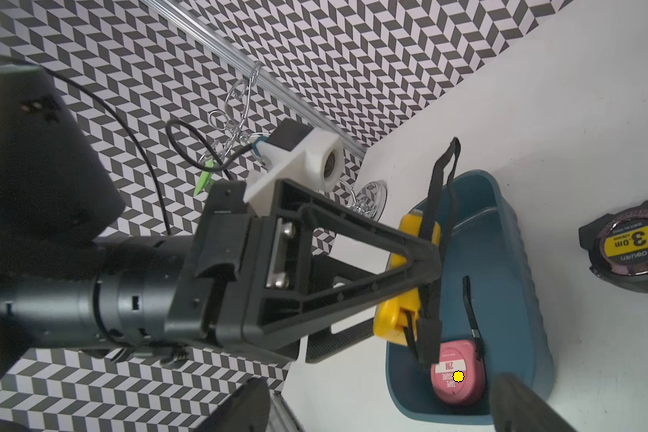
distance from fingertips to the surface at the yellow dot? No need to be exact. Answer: Estimated at 214mm.
